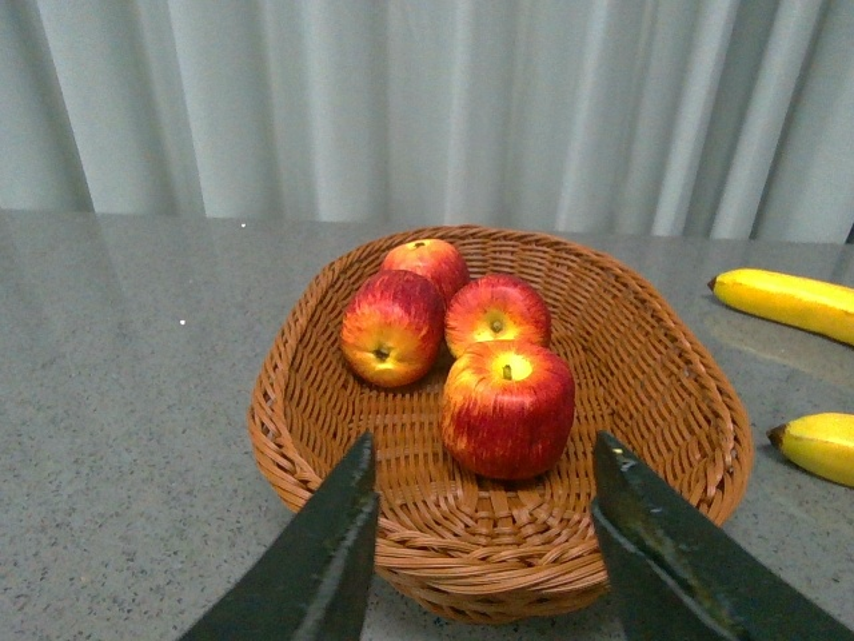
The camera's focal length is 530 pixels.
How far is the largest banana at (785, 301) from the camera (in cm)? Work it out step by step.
Real span ≈ 4.1 cm
Edge pixels: (779, 321), (793, 275)
Span in pixels = √((793 − 779)² + (321 − 275)²) = 48 px
Distance = focal length × real span / span in pixels = 530 × 4.1 / 48 = 45.3 cm
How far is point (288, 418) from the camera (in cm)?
25.0
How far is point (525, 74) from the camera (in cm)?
61.0
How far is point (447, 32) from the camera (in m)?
0.573
